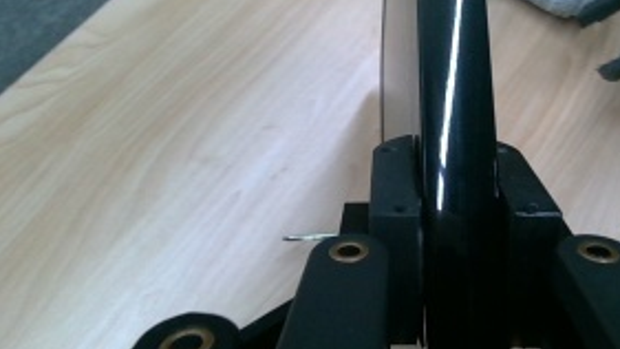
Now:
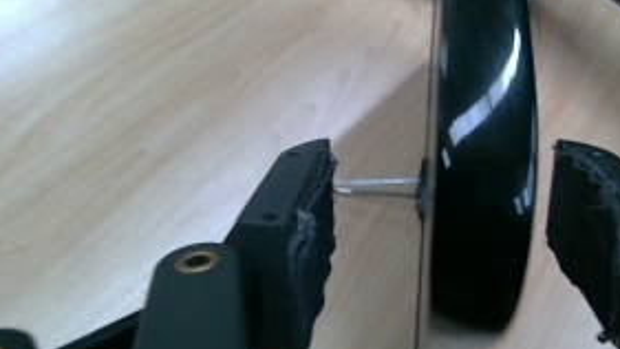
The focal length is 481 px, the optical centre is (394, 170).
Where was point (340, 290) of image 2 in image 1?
hidden
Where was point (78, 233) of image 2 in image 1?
[199, 272]
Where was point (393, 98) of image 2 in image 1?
hidden
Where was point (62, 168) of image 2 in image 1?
[176, 215]
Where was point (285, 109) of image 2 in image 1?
[360, 135]
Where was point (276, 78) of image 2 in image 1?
[349, 103]
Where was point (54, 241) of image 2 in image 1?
[181, 282]
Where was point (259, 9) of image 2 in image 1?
[326, 27]
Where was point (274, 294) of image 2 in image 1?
on the gripper
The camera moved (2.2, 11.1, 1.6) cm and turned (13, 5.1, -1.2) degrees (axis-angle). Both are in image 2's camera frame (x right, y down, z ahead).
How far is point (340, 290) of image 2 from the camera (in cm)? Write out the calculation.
Same point in image 1: hidden, so can't triangulate
Depth by eye ≈ 33.4 cm
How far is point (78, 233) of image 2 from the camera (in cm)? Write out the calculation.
Same point in image 1: (199, 272)
Lens distortion: small
Without the rotation = (199, 272) rotated by (-13, -5.1, 1.2) degrees = (125, 396)
Disparity in y = 396 − 233 = 163 px
Pixels from centre = 396 − 170 = 226 px
Depth = (focal length × move down − pixels from centre × move ahead) ÷ disparity = (481 × 11.1 − 226 × 1.6) ÷ 163 = (5339.1 − 361.6) ÷ 163 = 4977.5 ÷ 163 = 30.5 cm
